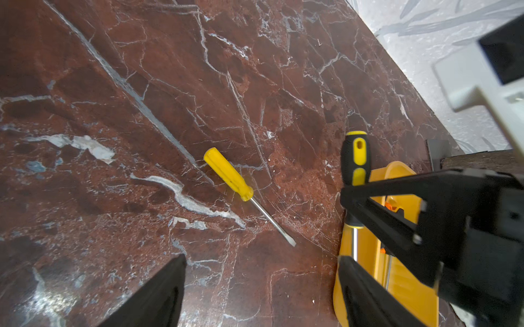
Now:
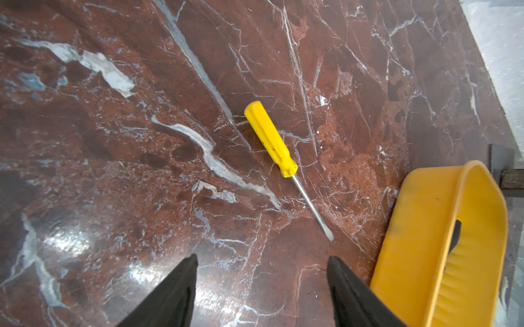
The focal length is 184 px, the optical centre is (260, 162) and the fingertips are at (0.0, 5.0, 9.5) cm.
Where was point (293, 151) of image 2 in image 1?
[250, 179]
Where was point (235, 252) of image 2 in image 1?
[210, 270]
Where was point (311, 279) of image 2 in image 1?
[281, 282]
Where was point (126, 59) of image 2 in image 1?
[106, 135]
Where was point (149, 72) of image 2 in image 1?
[125, 141]
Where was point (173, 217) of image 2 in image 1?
[155, 250]
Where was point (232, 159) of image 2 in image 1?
[199, 194]
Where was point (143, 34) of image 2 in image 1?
[118, 114]
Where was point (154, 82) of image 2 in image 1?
[130, 148]
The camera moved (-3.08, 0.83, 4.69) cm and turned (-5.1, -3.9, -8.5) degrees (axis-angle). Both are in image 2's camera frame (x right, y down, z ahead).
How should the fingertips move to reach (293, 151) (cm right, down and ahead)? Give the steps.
In image 1: (250, 179)
Lens distortion: small
With the camera's turn undone = (250, 179) rotated by (5.1, 3.9, 8.5) degrees = (261, 162)
Disparity in x = 261 − 293 = -32 px
Pixels from centre = 261 − 260 = 1 px
Depth = (focal length × move right − pixels from centre × move ahead) ÷ disparity = (184 × (-3.08) − 1 × 4.69) ÷ (-32) = (-566.72 − 4.69) ÷ (-32) = -571.41 ÷ (-32) = 17.9 cm
Right of the camera = (x − centre x) × depth ÷ focal length = (293 − 260) × 17.9 ÷ 184 = 3.2 cm
Down from the camera = (y − centre y) × depth ÷ focal length = (151 − 162) × 17.9 ÷ 184 = -1.1 cm
Offset = (right, down, depth) − fingertips = (3.2, -1.1, 17.9) − (0.0, 5.0, 9.5) = (3.2, -6.1, 8.4) cm
If I closed now, would that point be between the fingertips? no
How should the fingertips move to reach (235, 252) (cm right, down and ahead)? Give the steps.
In image 1: (210, 270)
Lens distortion: small
With the camera's turn undone = (210, 270) rotated by (5.1, 3.9, 8.5) degrees = (212, 240)
Disparity in x = 212 − 235 = -23 px
Pixels from centre = 212 − 260 = -48 px
Depth = (focal length × move right − pixels from centre × move ahead) ÷ disparity = (184 × (-3.08) − (-48) × 4.69) ÷ (-23) = (-566.72 − (-225.12)) ÷ (-23) = -341.6 ÷ (-23) = 14.9 cm
Right of the camera ≈ -2.0 cm
Down from the camera ≈ 6.8 cm
Offset = (right, down, depth) − fingertips = (-2.0, 6.8, 14.9) − (0.0, 5.0, 9.5) = (-2.0, 1.8, 5.4) cm
If I closed now, would that point be between the fingertips? no
